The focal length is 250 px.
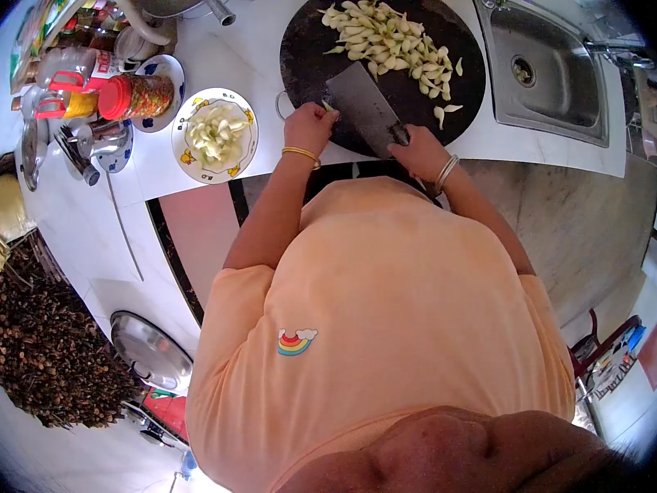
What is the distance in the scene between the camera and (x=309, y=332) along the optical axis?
190 mm

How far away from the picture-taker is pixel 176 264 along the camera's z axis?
680 mm

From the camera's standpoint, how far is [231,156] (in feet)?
1.546

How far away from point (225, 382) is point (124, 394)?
118.26 inches

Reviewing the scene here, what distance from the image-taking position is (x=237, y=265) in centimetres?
34.5

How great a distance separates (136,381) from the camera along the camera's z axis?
1675 millimetres

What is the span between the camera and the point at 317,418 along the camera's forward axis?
14.7 centimetres

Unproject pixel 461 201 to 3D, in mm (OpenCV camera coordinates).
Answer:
(194, -66, 327)

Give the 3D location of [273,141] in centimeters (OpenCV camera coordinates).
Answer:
(-11.3, -22.0, 48.7)

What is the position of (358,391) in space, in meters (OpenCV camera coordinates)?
(0.022, 0.101, 0.154)

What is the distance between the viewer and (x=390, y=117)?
34.8 cm

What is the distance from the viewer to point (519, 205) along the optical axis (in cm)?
125.9

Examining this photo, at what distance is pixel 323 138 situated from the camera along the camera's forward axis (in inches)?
14.31

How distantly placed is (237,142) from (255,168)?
2.72 inches
